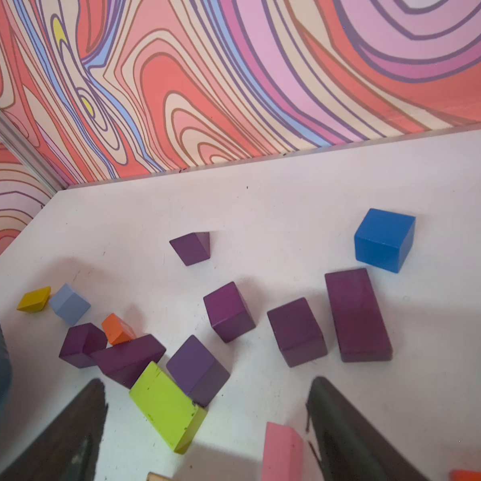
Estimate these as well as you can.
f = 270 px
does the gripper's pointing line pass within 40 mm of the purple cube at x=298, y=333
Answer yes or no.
no
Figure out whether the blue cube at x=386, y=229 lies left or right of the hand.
right
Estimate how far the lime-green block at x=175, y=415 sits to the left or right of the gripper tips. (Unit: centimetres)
left by 2.3
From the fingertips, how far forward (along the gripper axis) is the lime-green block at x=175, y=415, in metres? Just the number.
0.060
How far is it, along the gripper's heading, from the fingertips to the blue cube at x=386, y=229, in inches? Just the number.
4.7
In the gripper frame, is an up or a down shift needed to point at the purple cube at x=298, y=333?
down
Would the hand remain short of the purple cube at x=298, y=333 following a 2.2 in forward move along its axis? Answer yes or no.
yes
